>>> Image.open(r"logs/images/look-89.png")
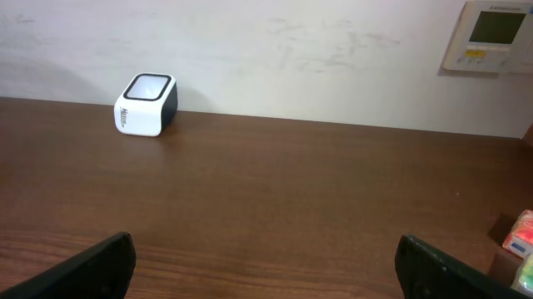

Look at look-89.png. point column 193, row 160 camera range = 45.2 cm.
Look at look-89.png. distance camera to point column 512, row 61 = 54.5 cm.
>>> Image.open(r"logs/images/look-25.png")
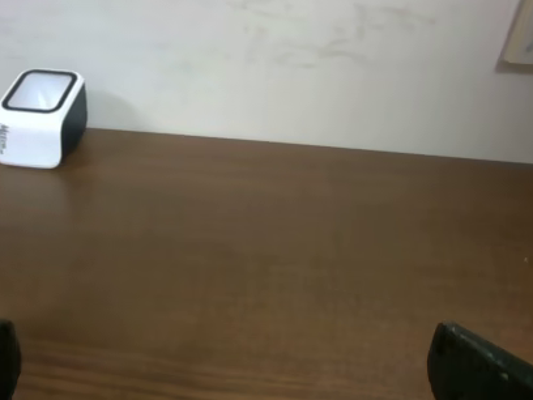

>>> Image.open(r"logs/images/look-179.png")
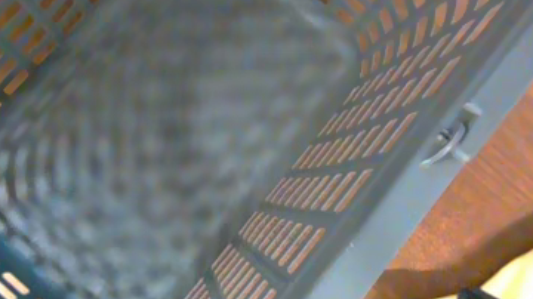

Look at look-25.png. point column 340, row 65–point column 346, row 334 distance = 38.6 cm.
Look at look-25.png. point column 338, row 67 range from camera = 58.7 cm.
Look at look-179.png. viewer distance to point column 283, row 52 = 46.7 cm.
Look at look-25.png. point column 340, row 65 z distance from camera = 58.5 cm.
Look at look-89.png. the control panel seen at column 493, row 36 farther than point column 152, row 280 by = 26.5 cm.
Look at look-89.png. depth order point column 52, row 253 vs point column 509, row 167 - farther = Point column 509, row 167.
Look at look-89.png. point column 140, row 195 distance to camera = 36.8 cm.
